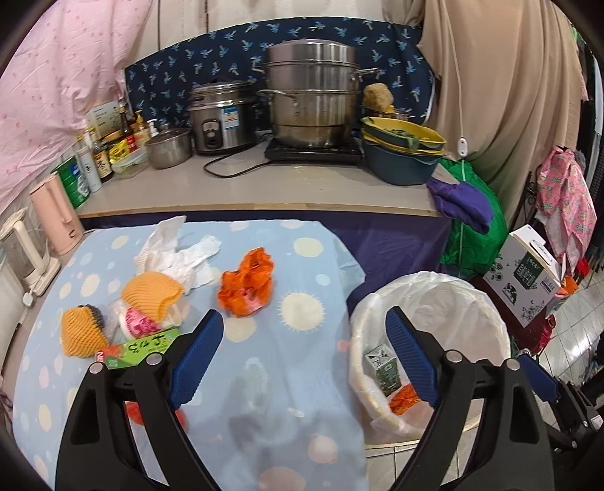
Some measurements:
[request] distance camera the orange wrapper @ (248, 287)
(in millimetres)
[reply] 306 mm
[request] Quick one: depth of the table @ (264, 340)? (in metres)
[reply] 0.285 m
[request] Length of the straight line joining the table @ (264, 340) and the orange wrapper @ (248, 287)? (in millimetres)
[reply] 75 mm
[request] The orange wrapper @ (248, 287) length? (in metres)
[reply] 0.093 m
